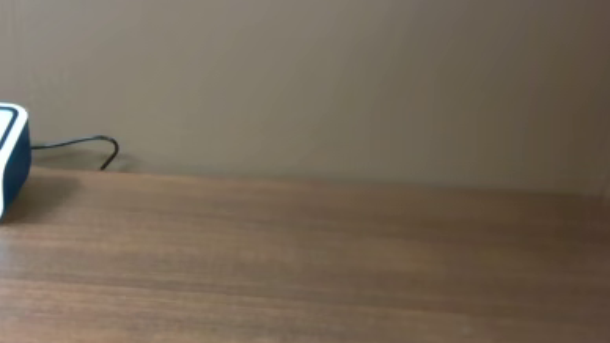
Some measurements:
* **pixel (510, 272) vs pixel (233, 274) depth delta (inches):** 3
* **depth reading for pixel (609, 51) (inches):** 25
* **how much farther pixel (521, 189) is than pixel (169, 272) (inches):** 11
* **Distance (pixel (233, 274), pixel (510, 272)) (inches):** 10
